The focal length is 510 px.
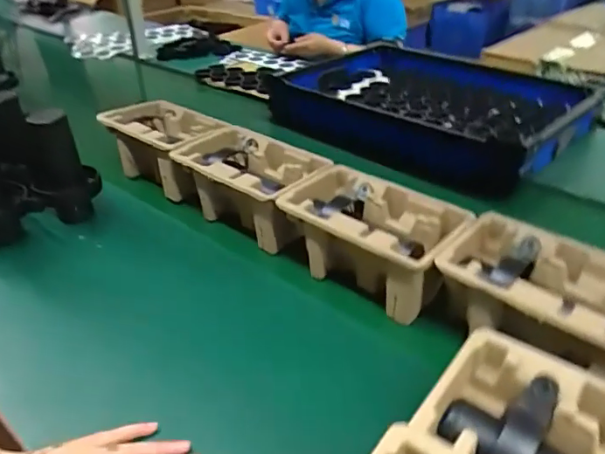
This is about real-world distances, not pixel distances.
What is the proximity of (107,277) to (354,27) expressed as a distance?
3.537 feet

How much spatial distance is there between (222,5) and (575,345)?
7.860 feet

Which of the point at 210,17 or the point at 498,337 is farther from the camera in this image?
the point at 210,17

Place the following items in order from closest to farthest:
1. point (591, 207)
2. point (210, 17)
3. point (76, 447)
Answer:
point (76, 447)
point (591, 207)
point (210, 17)

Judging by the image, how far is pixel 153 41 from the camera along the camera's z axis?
1.57 meters

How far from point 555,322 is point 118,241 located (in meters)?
0.58

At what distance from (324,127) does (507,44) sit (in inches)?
47.94

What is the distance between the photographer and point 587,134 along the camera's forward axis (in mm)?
1076

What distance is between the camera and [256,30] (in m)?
1.87

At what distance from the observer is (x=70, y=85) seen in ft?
5.16

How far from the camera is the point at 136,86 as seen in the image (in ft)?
4.69

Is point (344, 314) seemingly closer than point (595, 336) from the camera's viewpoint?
No

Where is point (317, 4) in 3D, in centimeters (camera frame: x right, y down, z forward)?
(4.3, -63.1, 145.2)

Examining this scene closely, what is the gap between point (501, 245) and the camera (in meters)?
0.64

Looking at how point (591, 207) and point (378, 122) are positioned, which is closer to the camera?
point (591, 207)

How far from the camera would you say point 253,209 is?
716mm

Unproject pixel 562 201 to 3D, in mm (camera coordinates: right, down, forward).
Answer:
(458, -45, 902)

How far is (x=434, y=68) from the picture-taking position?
1.32 meters

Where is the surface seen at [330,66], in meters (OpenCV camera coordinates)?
(0.072, -0.408, 1.301)

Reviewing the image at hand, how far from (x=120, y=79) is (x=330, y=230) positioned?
106.9 cm

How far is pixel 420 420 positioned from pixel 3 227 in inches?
24.84

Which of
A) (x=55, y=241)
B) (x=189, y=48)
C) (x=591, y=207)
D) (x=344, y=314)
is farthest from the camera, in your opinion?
(x=189, y=48)

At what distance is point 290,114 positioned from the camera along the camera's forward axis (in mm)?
1116
